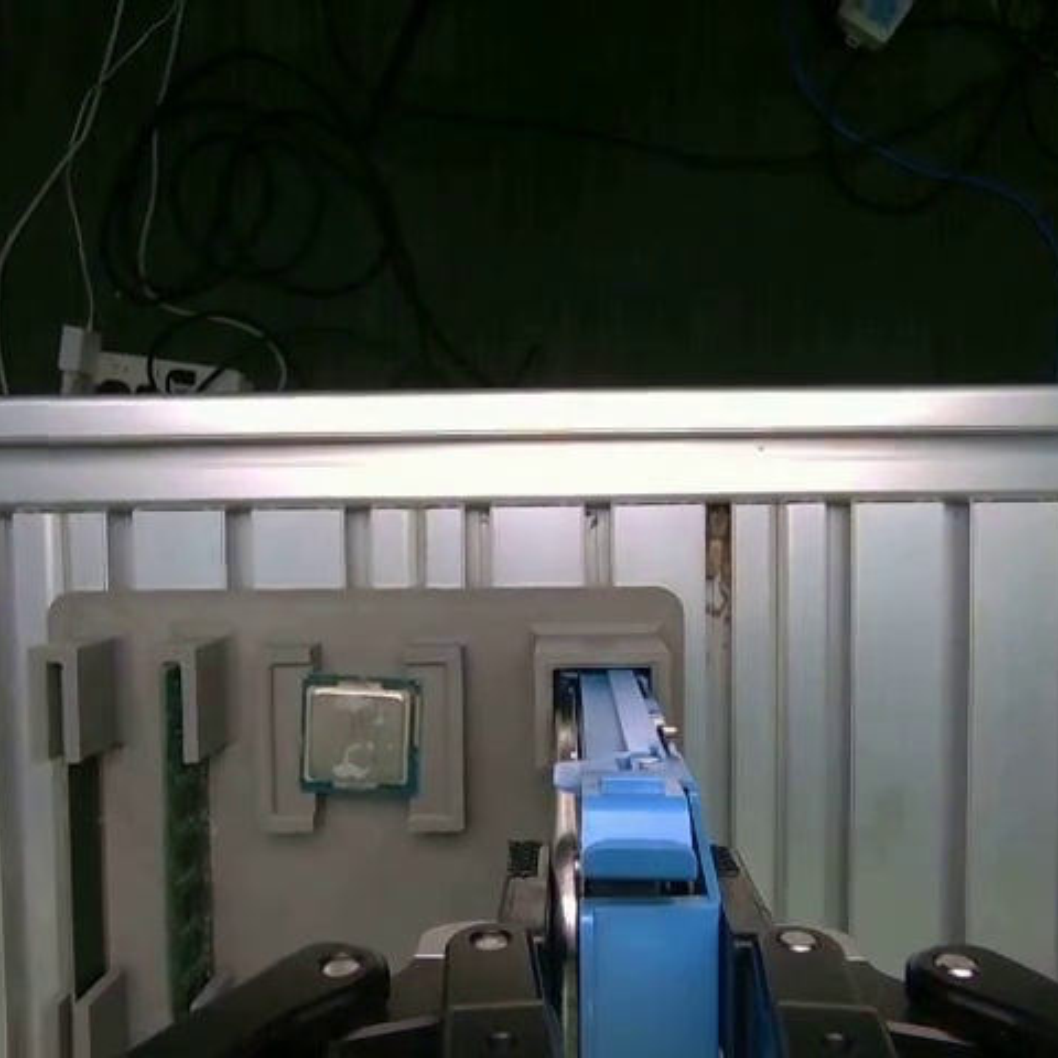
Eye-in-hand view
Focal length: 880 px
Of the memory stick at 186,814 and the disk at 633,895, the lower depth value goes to the disk.
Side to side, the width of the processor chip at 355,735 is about 3.6 cm.
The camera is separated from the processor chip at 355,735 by 27.1 cm.
